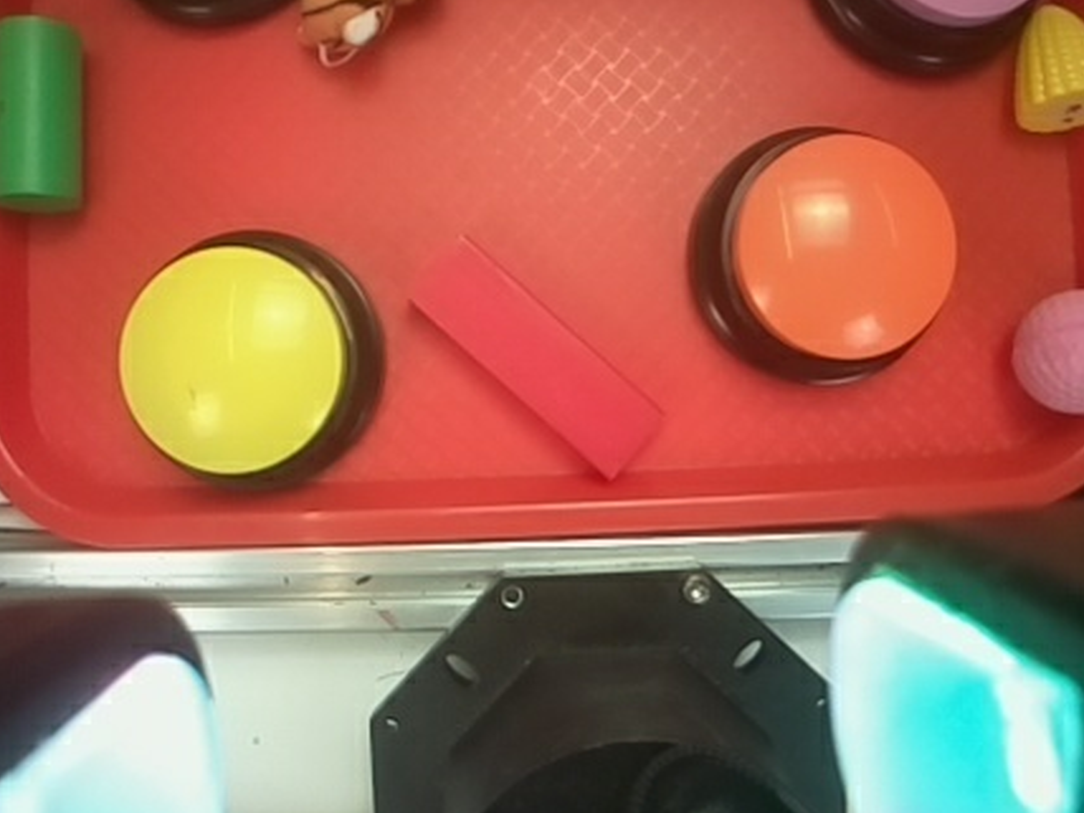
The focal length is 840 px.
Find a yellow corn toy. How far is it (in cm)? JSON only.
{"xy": [1067, 69], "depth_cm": 27.5}
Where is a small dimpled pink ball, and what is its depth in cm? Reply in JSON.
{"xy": [1082, 350], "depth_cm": 26.0}
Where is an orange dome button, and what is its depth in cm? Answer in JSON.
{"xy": [837, 254], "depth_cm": 26.1}
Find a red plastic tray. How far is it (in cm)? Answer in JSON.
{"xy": [550, 110], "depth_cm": 29.7}
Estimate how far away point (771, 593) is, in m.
0.28
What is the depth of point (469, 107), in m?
0.30
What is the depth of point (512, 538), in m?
0.28
